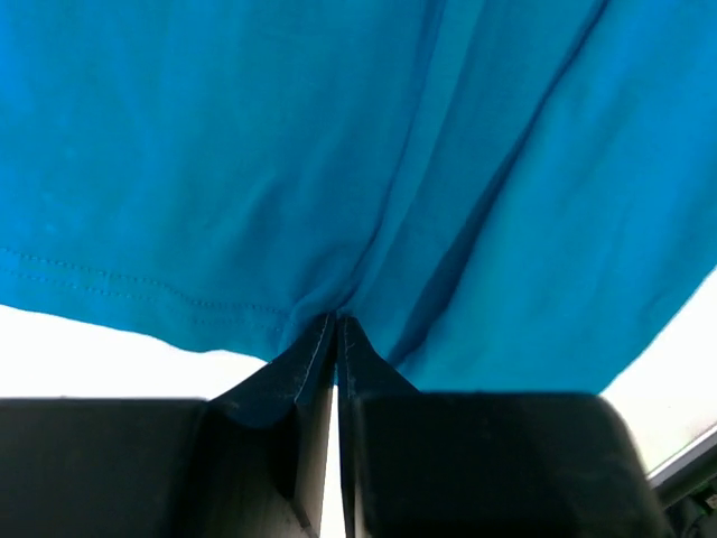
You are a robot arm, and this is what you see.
depth to the spot at <333, 482>: 20.9 cm
depth to the spot at <567, 63>: 12.0 cm
which nearer the spot at <19, 283> or the spot at <469, 20>: the spot at <469, 20>
camera range to the spot at <221, 370>: 16.9 cm
